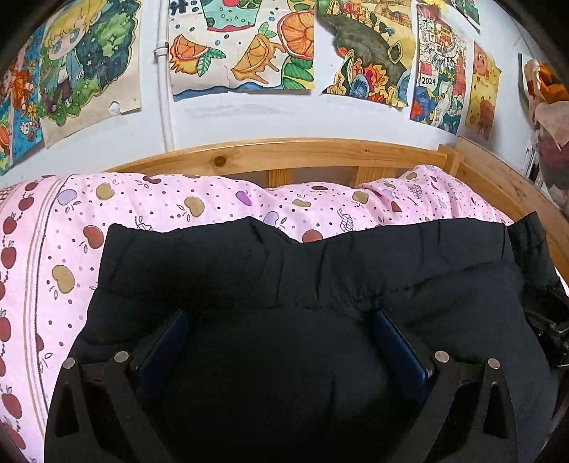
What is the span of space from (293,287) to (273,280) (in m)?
0.012

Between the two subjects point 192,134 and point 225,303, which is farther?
point 192,134

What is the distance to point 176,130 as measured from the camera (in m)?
0.323

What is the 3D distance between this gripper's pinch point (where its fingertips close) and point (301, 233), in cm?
7.4

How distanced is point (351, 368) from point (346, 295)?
43mm

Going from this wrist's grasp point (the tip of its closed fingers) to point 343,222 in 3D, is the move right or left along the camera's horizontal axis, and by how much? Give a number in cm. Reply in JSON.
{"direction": "right", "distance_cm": 5.7}

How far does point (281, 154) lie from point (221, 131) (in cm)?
12.3

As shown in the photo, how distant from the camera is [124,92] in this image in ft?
0.763

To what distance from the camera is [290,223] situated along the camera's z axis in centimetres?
18.9

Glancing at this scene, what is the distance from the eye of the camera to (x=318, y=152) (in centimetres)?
36.3

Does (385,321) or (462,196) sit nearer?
(385,321)

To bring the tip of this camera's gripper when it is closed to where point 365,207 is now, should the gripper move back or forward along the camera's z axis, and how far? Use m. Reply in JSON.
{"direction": "forward", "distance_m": 0.083}

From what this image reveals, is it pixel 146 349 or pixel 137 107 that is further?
pixel 137 107

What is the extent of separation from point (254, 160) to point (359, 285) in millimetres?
293

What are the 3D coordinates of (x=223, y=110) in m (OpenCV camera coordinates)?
(-0.102, -0.242, 0.325)

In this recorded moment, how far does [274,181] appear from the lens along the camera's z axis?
15.25 inches

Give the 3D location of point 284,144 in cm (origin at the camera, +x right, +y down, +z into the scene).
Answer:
(0.5, -17.3, 34.1)

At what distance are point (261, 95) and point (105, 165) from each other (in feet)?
1.079

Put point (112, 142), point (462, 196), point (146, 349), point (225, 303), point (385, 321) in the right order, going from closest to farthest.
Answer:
point (146, 349), point (385, 321), point (225, 303), point (462, 196), point (112, 142)

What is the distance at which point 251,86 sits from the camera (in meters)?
0.306

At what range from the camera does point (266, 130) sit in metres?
0.372

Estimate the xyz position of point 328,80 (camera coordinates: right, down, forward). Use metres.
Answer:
(0.091, -0.321, 0.326)

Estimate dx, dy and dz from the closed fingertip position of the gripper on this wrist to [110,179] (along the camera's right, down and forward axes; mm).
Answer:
(-143, -92, 5)

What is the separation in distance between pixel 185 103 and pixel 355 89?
33.4cm

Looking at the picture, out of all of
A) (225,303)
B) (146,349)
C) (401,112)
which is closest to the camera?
(146,349)

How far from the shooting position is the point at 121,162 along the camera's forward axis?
31.7 centimetres

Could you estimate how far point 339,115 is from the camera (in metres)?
0.382
